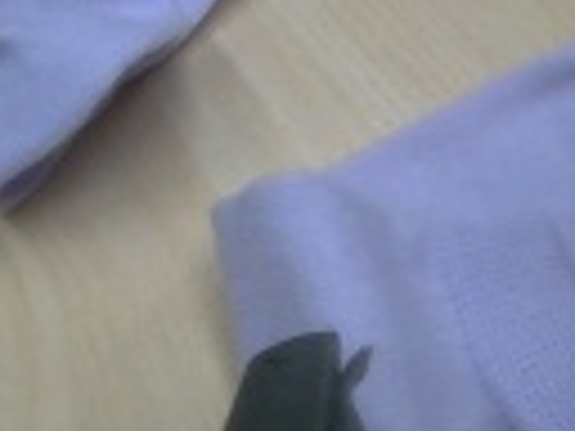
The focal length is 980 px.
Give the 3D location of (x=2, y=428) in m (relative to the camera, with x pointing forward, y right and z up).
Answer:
(0.150, -0.043, -0.033)

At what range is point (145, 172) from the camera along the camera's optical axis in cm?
17.5

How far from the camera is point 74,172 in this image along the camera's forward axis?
17.7 cm

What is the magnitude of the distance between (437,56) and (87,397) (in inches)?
3.36

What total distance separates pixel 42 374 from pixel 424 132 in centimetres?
7.4

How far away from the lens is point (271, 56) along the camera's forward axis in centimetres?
18.5

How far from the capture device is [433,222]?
0.152 m

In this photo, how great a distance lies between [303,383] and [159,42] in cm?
10.9

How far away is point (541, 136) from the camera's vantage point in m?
0.159

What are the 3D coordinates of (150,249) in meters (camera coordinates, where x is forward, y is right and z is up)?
(0.165, -0.022, -0.006)

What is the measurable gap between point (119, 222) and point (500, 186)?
64 millimetres

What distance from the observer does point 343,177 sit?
0.164 meters

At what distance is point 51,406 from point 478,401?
6.7 cm

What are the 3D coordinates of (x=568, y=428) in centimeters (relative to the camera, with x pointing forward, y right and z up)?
(11.8, 3.5, -2.7)

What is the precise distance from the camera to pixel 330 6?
0.625ft

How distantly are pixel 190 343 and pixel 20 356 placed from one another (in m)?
0.028

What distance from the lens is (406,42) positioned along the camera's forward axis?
18.2 centimetres

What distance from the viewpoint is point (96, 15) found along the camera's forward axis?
19.0 centimetres
